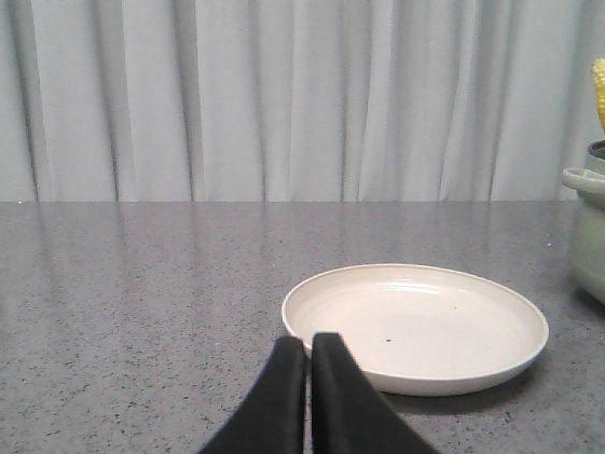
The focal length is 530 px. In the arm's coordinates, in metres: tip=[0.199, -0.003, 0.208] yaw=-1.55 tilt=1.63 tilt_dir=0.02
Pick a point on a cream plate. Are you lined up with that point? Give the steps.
Cream plate: at (427, 329)
Spot straight below the gripper: below the image
Error right in the image ≈ 0.099 m
Error up in the image ≈ 0.268 m
Image right, in the arm's axes = (cos(yaw), sin(yaw)) = (cos(-1.55), sin(-1.55)) = (0.021, -1.000)
Image up, in the arm's axes = (-sin(yaw), cos(yaw)) = (1.000, 0.021)
Move = error right * image right + error up * image up = 0.099 * (0.021, -1.000) + 0.268 * (1.000, 0.021) = (0.270, -0.093) m
Target = tip + move = (0.199, -0.003) + (0.270, -0.093) = (0.469, -0.096) m
Distance to move = sqrt(0.270^2 + (-0.093)^2) = 0.286 m
Lined up (within 0.02 m)? 0.286 >= 0.02, so no
